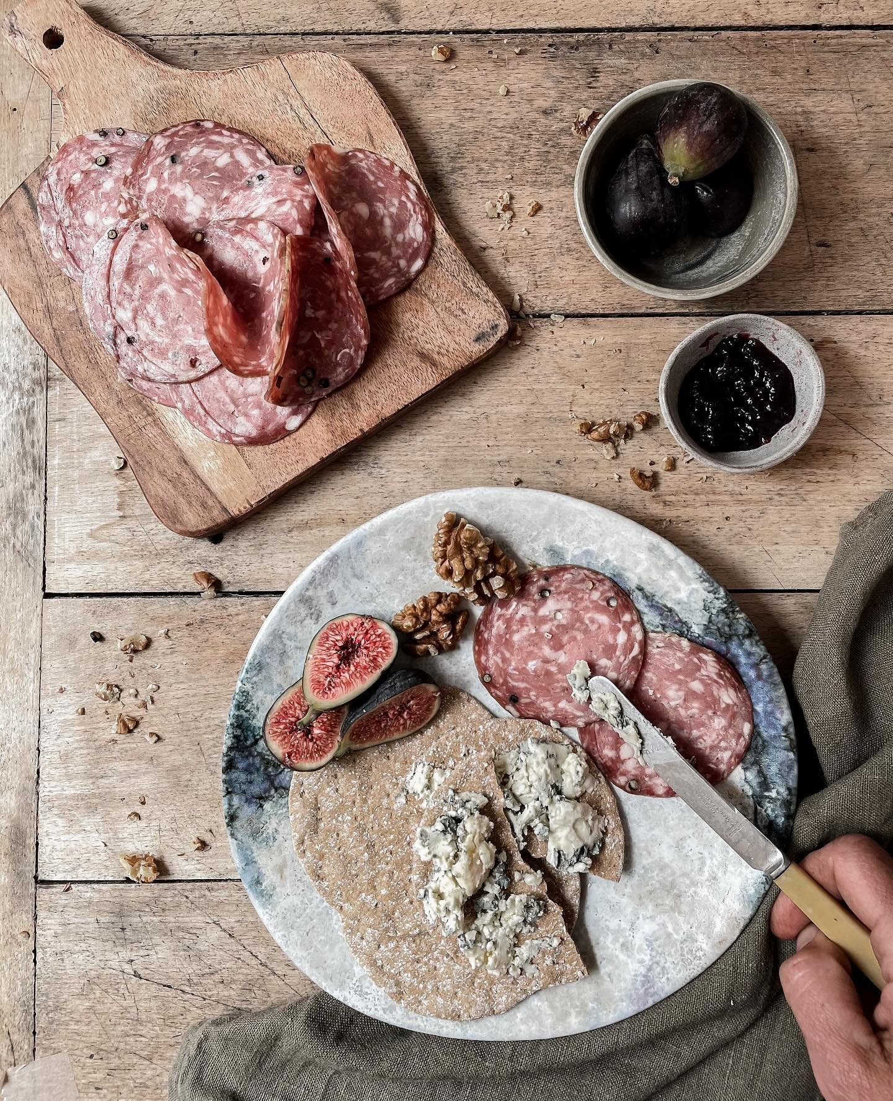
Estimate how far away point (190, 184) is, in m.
0.540
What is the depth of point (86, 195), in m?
0.548
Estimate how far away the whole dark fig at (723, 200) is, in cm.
52.1
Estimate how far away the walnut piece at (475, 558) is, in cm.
52.4
